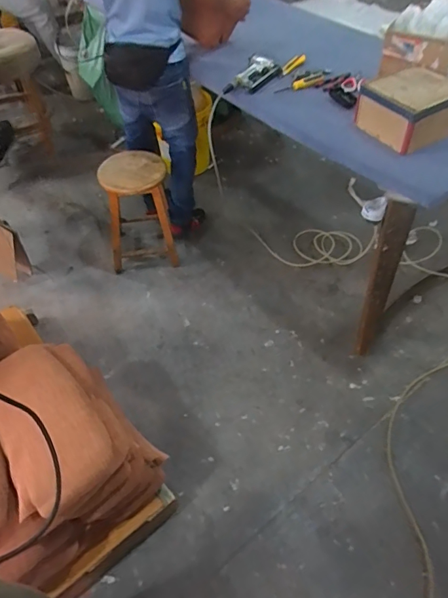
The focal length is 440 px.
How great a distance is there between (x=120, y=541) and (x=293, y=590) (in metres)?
0.493

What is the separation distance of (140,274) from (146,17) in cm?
97.3

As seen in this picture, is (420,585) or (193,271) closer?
(420,585)

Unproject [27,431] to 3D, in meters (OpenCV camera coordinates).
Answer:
(-0.477, 0.320, 1.062)

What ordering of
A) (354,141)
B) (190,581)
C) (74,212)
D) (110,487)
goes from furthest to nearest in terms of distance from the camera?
(74,212) > (354,141) > (190,581) > (110,487)

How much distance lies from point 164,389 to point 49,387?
0.554 metres

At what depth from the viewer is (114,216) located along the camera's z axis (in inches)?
68.42

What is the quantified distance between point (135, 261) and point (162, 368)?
0.542 m

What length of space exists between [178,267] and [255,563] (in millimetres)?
1190

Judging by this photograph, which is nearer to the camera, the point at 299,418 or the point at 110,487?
the point at 110,487

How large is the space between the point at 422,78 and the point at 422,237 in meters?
0.953

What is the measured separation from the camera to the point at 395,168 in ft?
4.096

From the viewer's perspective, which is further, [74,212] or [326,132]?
[74,212]

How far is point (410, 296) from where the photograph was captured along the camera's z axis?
1855 mm

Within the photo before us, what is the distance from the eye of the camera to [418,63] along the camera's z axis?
4.174 ft

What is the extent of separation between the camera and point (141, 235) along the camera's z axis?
2.109 meters

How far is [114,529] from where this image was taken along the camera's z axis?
117.6 centimetres

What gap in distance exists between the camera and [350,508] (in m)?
1.338

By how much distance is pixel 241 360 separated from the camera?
165.5cm

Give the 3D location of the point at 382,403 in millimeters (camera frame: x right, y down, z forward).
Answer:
(561, 370, 1555)

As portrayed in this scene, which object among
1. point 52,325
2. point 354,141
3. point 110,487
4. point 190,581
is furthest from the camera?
point 52,325

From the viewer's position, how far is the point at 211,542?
1.265m

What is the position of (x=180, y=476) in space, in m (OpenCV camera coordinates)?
(-0.138, 0.560, 1.386)
